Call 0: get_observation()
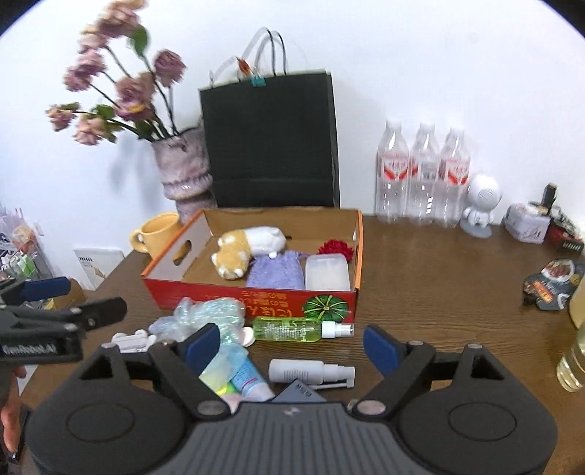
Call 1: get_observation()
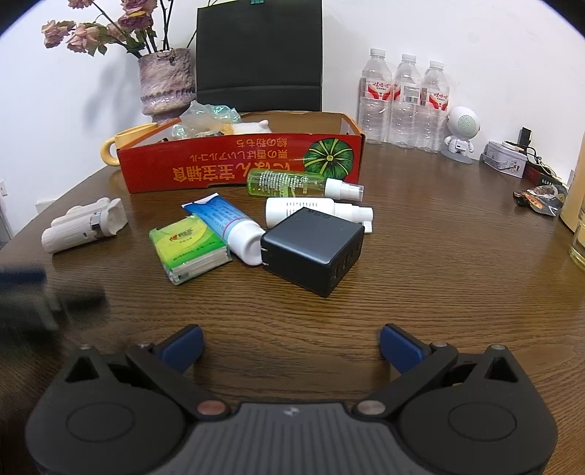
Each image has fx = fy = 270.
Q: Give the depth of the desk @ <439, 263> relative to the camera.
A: From the lens, the desk @ <439, 263> is about 210 mm away.
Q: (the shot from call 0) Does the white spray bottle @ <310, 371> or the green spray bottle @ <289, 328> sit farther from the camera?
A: Between the green spray bottle @ <289, 328> and the white spray bottle @ <310, 371>, the one that lies farther from the camera is the green spray bottle.
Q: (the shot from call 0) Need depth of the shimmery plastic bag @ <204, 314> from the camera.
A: In camera coordinates, the shimmery plastic bag @ <204, 314> has a depth of 322 mm.
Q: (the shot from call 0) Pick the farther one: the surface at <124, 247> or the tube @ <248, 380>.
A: Between the tube @ <248, 380> and the surface at <124, 247>, the one that lies farther from the camera is the surface at <124, 247>.
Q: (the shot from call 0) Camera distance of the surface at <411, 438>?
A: The surface at <411, 438> is at a depth of 43 mm.
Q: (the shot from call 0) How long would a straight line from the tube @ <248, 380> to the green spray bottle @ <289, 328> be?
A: The green spray bottle @ <289, 328> lies at a distance from the tube @ <248, 380> of about 86 mm.
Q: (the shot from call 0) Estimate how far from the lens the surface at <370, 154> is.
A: Measured from the camera, the surface at <370, 154> is 539 mm away.
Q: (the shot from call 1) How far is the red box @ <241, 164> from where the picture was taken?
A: In camera coordinates, the red box @ <241, 164> has a depth of 307 mm.
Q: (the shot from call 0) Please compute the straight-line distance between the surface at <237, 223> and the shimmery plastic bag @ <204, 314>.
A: The surface at <237, 223> and the shimmery plastic bag @ <204, 314> are 274 mm apart.
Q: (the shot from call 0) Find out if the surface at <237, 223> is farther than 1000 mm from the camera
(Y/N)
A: N
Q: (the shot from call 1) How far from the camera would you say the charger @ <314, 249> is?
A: Relative to the camera, the charger @ <314, 249> sits at a depth of 172 mm.
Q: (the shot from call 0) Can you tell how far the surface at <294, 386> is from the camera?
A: The depth of the surface at <294, 386> is 262 mm.
